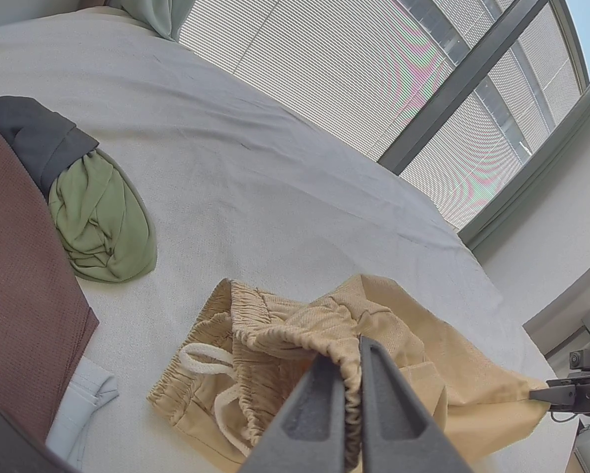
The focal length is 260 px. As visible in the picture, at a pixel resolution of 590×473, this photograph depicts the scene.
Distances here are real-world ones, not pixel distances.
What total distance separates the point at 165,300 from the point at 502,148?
2013 mm

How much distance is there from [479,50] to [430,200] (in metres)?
0.989

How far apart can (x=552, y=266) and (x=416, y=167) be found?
1271mm

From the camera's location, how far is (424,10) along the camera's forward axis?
857 millimetres

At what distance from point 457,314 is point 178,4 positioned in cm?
135.8

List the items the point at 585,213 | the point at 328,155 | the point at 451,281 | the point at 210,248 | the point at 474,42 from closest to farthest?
the point at 210,248 < the point at 451,281 < the point at 328,155 < the point at 474,42 < the point at 585,213

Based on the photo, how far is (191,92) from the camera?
0.566 meters

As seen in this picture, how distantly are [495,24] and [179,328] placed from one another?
187.1cm

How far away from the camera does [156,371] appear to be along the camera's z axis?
0.194m

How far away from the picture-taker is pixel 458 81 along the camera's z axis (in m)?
1.065

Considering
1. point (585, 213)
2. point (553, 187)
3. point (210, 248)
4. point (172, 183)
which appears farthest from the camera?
point (553, 187)

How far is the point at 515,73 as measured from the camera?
0.989 meters

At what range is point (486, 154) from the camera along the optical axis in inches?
54.00

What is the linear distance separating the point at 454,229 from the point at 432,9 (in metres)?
1.586

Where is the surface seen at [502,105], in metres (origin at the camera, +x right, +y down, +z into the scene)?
(1.267, -0.806, 1.130)

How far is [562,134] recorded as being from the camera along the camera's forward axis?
1132mm

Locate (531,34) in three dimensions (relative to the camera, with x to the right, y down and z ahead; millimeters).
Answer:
(1343, -1187, 812)

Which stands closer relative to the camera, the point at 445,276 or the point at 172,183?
the point at 172,183

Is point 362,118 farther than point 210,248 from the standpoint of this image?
Yes

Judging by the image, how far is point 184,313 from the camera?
24.4 centimetres

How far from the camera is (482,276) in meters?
0.983

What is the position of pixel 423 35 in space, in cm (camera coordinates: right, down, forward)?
(60.9, -101.5, 94.8)
